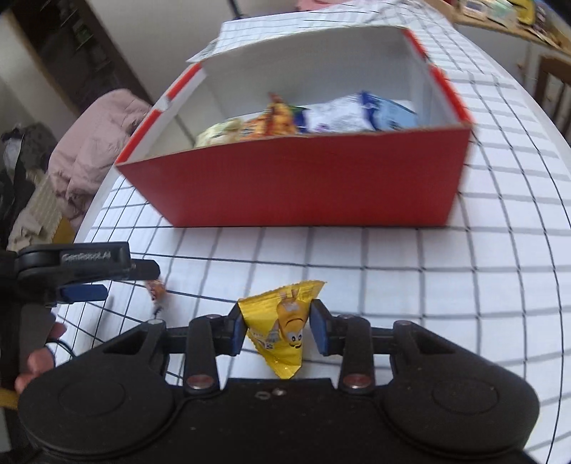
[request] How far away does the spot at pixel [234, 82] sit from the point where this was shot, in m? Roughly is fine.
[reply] 0.32 meters.
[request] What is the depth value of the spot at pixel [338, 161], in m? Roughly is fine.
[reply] 0.15 meters.
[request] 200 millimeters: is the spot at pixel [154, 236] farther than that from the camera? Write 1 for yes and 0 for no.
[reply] 1
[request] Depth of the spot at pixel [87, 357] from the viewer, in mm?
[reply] 55 millimeters.
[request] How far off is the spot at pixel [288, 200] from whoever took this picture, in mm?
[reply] 204 millimeters.
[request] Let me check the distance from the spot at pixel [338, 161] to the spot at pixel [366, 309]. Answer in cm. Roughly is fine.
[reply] 11 centimeters.
